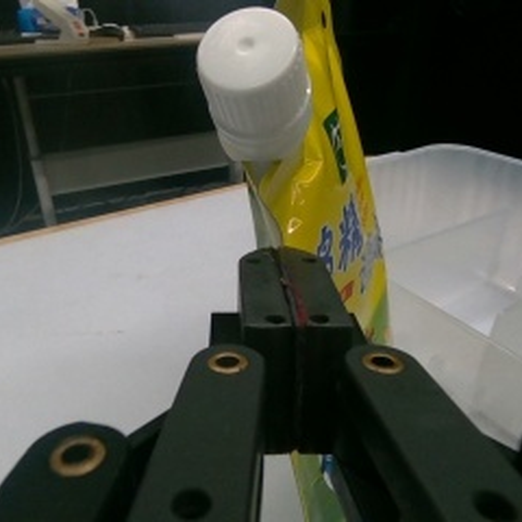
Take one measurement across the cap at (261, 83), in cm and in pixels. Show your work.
Real size: about 2.2 cm
Opposite edges: (207, 96), (306, 73)
Size in the image = sqrt((306 - 207)^2 + (96 - 73)^2) = 102 px
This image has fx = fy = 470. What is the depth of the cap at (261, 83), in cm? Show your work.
Distance = focal length * real size / size in the image = 470 * 2.2 / 102 = 10.1 cm
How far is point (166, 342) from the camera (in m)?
0.31
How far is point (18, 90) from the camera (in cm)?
145.0
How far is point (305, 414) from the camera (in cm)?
7.9
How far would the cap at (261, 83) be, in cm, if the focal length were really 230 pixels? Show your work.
Distance = focal length * real size / size in the image = 230 * 2.2 / 102 = 5.0 cm
